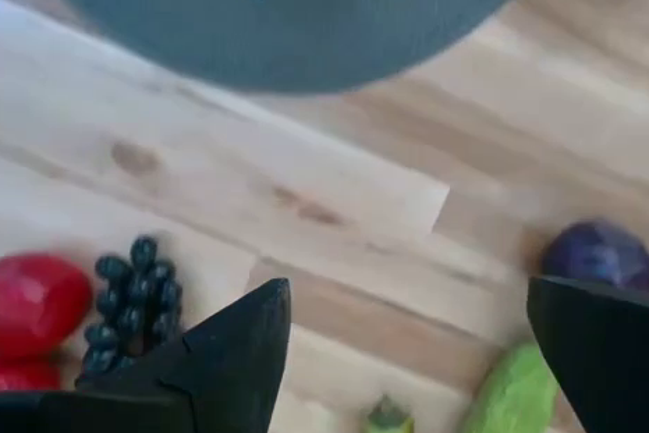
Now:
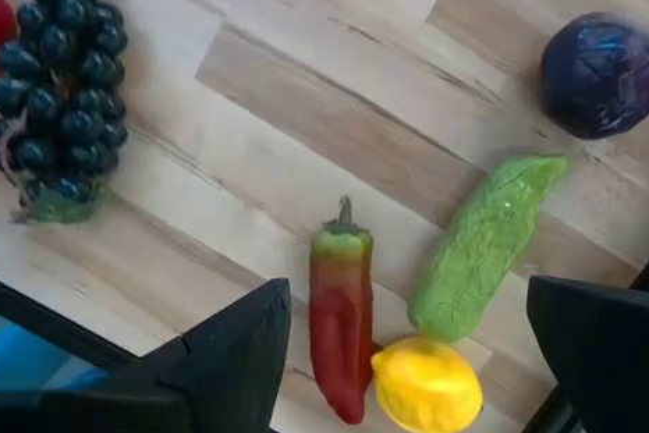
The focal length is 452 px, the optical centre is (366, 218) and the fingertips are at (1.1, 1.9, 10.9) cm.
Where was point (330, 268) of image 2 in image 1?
out of view
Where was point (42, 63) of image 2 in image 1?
[121, 338]
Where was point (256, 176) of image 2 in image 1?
[302, 371]
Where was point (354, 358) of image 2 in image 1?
out of view
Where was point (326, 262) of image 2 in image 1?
out of view
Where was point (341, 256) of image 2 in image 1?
out of view
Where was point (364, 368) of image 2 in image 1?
out of view
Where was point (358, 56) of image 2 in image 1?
[377, 267]
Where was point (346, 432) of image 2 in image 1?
out of view
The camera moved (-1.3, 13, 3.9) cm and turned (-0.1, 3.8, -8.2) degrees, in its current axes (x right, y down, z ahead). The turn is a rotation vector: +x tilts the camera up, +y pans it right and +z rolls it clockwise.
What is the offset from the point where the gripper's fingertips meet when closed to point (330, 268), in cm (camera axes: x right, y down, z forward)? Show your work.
Same point in image 1: out of view, so can't triangulate
Depth by eye ≈ 25.7 cm
Right of the camera = (x - centre x) * depth / focal length = (330 - 366) * 25.7 / 452 = -2.0 cm
Down from the camera = (y - centre y) * depth / focal length = (268 - 218) * 25.7 / 452 = 2.8 cm
Offset = (right, down, depth) - fingertips = (-2.0, 2.8, 25.7) - (1.1, 1.9, 10.9) = (-3.1, 0.9, 14.8) cm
Would closing now pinch that exact spot? no
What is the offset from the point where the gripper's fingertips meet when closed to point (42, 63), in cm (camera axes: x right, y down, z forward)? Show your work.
Same point in image 1: (121, 338)
Lens distortion: small
Without the rotation = (121, 338) rotated by (0.1, -3.8, 8.2) degrees = (65, 302)
Shift in y = 302 - 63 = 239 px
Pixels from centre = 302 - 218 = 84 px
Depth = (focal length * move down - pixels from centre * move ahead) / shift = (452 * 13 - 84 * 3.9) / 239 = (5876 - 327.6) / 239 = 5548.4 / 239 = 23.2 cm
Right of the camera ≈ -16.9 cm
Down from the camera ≈ -8.1 cm
Offset = (right, down, depth) - fingertips = (-16.9, -8.1, 23.2) - (1.1, 1.9, 10.9) = (-18.0, -10.0, 12.3) cm
Would closing now pinch that exact spot? no
